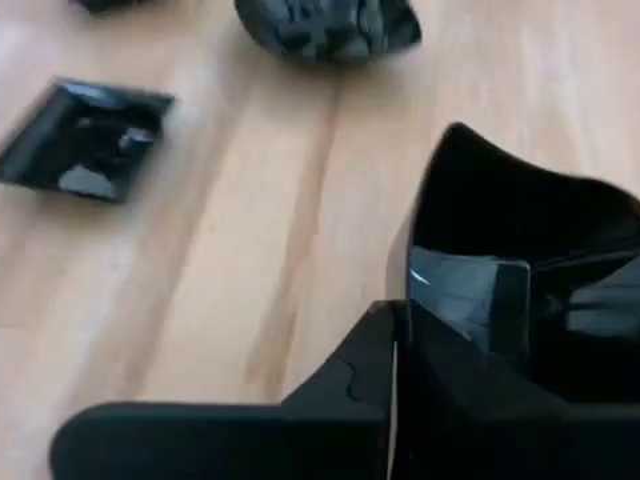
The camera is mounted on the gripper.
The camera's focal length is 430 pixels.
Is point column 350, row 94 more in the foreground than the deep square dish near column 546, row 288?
no
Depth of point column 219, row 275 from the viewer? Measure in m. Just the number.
0.171
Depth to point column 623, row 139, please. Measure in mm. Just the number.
197
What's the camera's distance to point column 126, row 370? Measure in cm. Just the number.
15.4
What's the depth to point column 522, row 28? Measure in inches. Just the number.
9.6
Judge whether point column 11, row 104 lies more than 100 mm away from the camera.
yes
